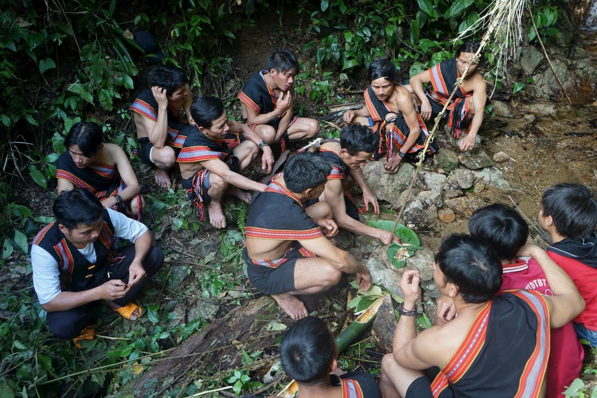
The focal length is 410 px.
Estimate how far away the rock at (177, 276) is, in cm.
411.3
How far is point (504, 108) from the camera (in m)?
6.066
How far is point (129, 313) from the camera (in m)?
3.684
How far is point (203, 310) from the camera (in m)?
3.834
